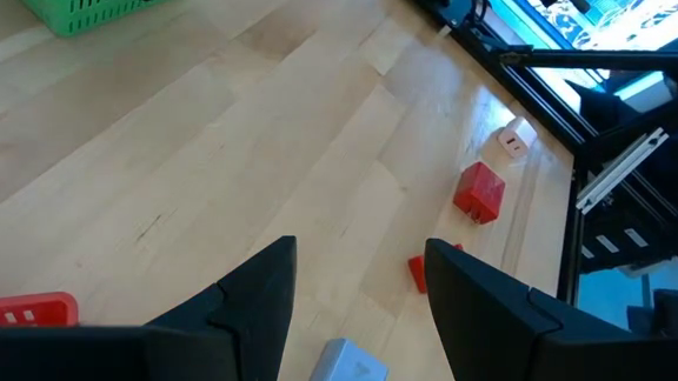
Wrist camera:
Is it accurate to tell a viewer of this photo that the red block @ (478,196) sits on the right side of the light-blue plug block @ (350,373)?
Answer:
yes
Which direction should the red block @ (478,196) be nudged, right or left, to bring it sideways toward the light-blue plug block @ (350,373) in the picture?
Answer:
left
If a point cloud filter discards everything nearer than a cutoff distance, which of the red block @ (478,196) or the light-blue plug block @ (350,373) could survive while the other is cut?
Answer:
the red block
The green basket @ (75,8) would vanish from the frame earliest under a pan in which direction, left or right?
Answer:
right
